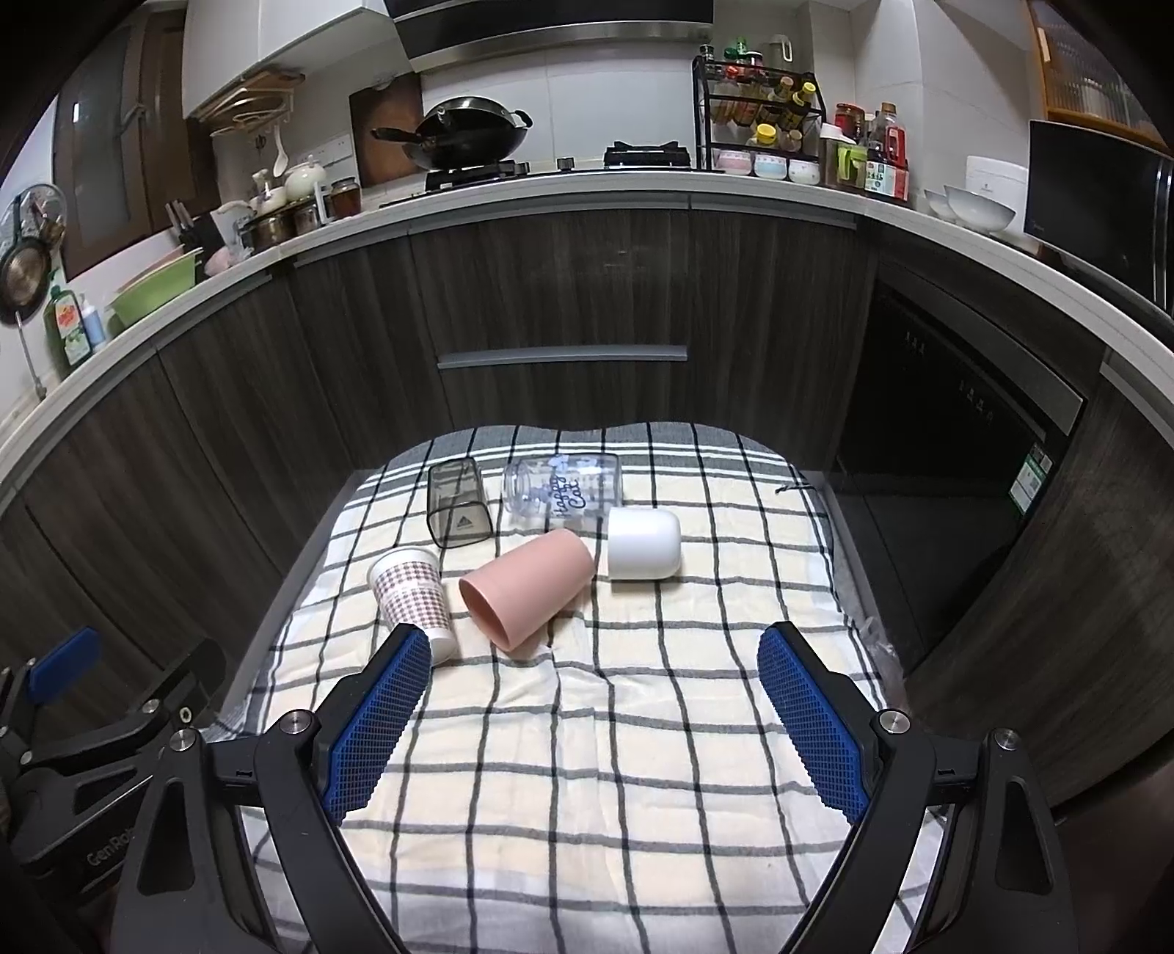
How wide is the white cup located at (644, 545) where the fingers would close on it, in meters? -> Approximately 0.066 meters
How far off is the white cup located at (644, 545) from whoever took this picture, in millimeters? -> Approximately 385 millimeters
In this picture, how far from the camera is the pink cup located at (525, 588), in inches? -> Approximately 13.8 inches
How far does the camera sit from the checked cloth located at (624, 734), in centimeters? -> Approximately 31.1 centimeters
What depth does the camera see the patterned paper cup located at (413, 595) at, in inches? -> Approximately 13.8 inches
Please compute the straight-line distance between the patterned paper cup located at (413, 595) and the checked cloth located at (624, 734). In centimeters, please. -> Approximately 20.4 centimeters
